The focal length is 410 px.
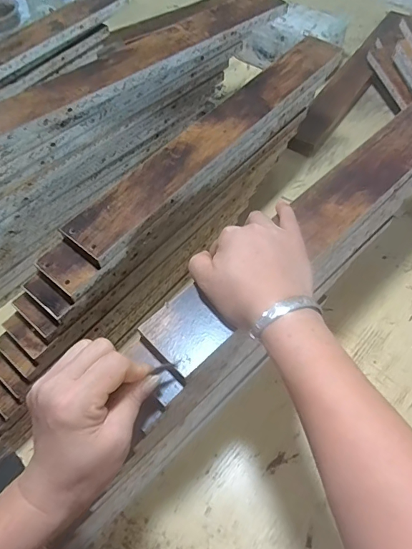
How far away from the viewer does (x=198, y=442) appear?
1.604 feet

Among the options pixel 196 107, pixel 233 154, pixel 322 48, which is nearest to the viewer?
pixel 233 154

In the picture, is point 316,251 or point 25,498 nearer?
point 25,498

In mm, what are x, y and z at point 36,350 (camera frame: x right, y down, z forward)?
(-174, 78, 421)

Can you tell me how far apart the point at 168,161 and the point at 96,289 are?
6.56 inches

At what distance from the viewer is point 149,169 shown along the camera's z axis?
465 mm

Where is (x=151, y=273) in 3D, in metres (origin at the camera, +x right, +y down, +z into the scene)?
(-0.067, -0.001, 0.507)

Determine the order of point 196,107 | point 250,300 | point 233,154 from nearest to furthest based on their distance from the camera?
point 250,300, point 233,154, point 196,107

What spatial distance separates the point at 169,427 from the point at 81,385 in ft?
0.436

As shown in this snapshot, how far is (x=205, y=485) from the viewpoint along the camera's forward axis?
465 millimetres

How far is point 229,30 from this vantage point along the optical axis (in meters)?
0.566

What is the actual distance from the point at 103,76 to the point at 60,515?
0.470m

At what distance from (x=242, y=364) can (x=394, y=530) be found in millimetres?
241

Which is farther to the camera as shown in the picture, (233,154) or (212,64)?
(212,64)

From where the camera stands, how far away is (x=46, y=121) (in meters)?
0.482

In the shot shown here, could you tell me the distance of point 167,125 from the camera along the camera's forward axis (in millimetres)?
628

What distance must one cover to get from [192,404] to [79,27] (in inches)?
23.85

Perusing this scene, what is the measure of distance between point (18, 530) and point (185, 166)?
368 millimetres

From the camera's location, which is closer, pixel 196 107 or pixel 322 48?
pixel 322 48

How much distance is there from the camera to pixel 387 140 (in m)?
0.457

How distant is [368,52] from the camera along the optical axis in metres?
0.792

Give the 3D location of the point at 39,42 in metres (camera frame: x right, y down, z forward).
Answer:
(-0.251, -0.350, 0.620)

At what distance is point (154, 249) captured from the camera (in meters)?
0.481
